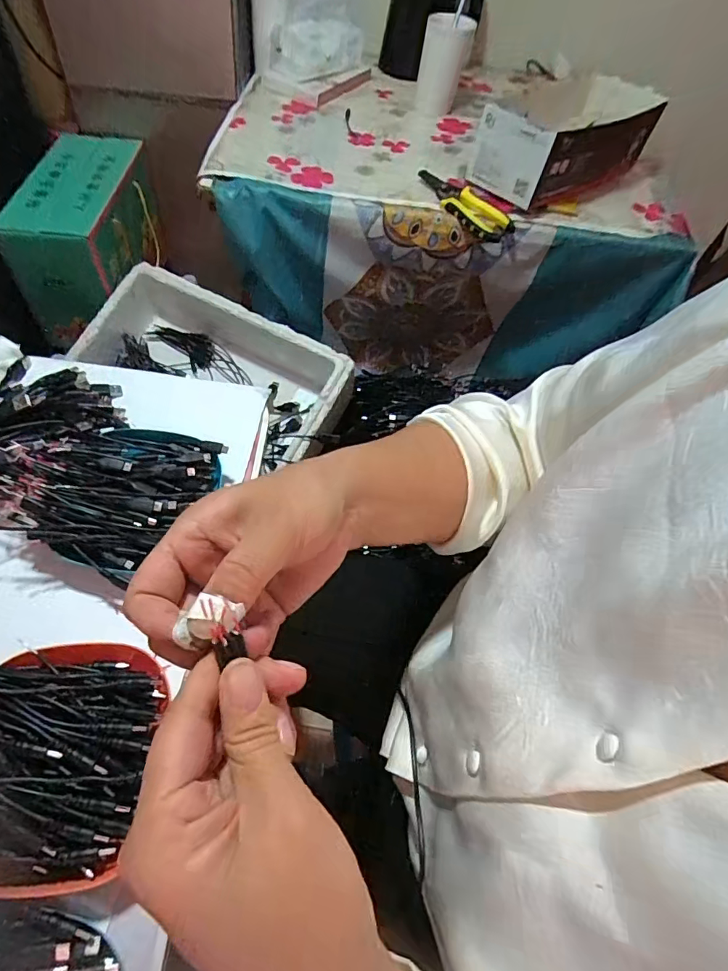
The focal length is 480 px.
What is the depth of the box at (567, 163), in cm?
70.7
